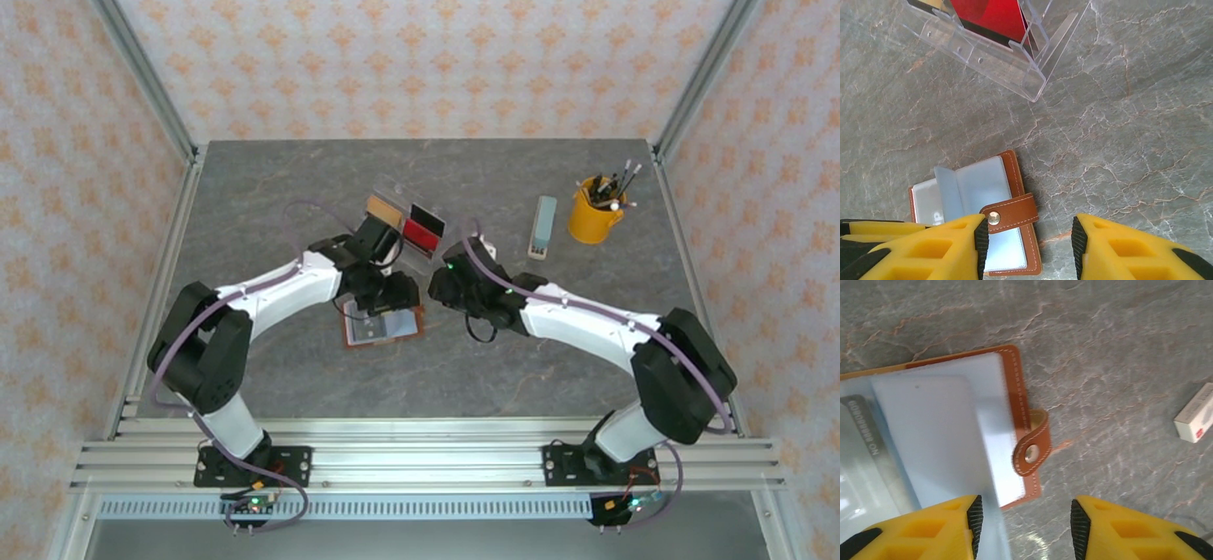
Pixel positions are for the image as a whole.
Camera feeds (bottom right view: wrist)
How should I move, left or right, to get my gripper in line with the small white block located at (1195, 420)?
Right.
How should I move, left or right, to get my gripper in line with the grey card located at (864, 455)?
Left.
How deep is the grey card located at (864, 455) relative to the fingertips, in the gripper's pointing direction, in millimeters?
About 21 millimeters.
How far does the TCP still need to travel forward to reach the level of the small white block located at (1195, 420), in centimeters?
About 12.8 centimeters.
